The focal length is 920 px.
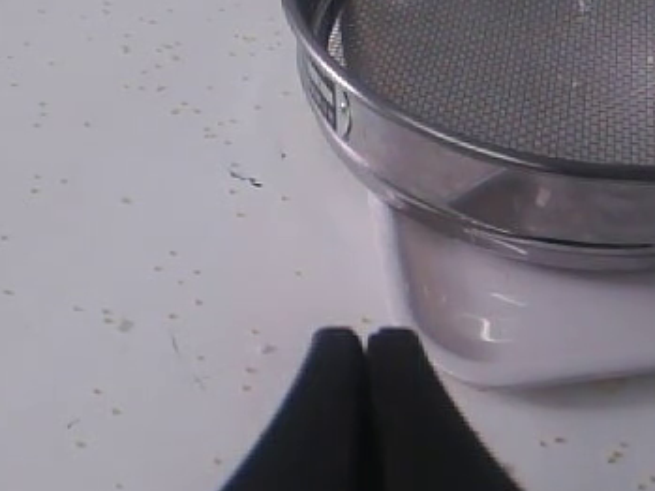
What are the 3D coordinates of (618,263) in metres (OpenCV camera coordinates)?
(0.086, 0.005, 0.273)

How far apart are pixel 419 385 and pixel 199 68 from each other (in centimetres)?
28.8

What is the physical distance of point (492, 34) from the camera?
13.72 inches

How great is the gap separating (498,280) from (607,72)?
9.7 cm

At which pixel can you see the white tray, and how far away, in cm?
(652,312), 27.9 cm

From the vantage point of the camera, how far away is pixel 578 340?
0.28 meters

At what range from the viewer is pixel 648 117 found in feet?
1.03

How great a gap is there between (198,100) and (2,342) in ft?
0.39

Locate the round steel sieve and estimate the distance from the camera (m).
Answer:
(601,42), 0.342 m

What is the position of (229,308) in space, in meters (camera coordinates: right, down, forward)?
(-0.030, 0.019, 0.291)

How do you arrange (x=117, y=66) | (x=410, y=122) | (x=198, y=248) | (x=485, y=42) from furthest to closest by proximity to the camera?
(x=117, y=66) → (x=485, y=42) → (x=198, y=248) → (x=410, y=122)

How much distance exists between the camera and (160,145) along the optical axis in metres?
0.34

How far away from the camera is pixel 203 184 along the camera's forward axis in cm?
32.6

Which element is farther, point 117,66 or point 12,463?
point 117,66

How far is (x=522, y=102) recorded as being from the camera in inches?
12.60

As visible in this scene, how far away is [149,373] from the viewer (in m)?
0.28

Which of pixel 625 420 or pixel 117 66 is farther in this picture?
pixel 117 66

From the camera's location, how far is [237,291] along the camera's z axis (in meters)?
0.29
